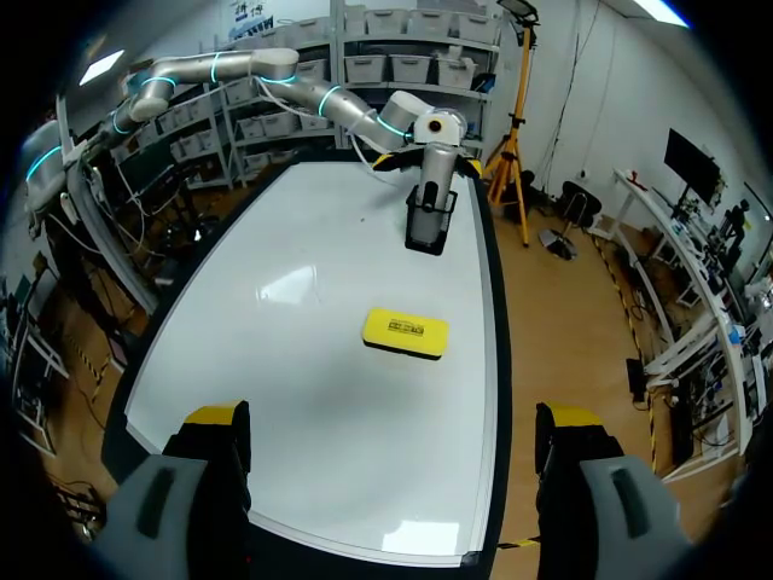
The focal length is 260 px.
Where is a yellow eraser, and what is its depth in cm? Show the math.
Position in the image: (393, 331)
Edge pixels: (365, 325), (446, 342)
Apparent span = sqrt((446 - 365)^2 + (342 - 325)^2) = 83 px
Actual span: about 10.9 cm
Distance = focal length * actual span / apparent span = 260 * 10.9 / 83 = 34.1 cm
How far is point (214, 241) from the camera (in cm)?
48.9
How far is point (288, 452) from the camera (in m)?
0.25
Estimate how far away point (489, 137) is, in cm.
195.0
